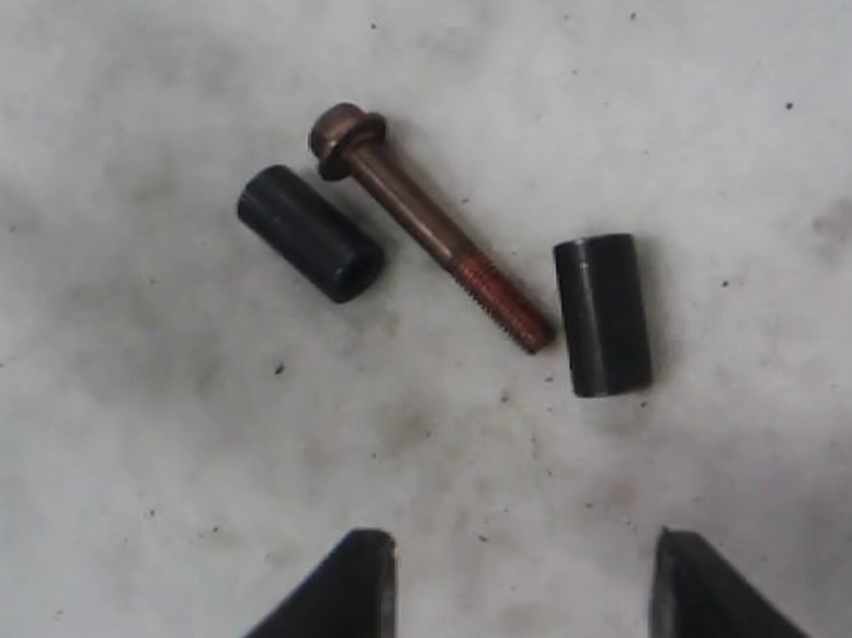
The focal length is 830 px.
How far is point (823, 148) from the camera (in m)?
0.174
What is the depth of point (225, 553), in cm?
23.7
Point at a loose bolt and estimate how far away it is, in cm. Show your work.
Position in the image: (431, 220)
Edges: (324, 112), (500, 327)
Apparent span = sqrt((500 - 324)^2 + (327 - 112)^2) = 278 px
Real span: about 6.5 cm
Depth = focal length * real span / apparent span = 830 * 6.5 / 278 = 19.4 cm
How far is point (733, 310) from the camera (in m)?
0.183
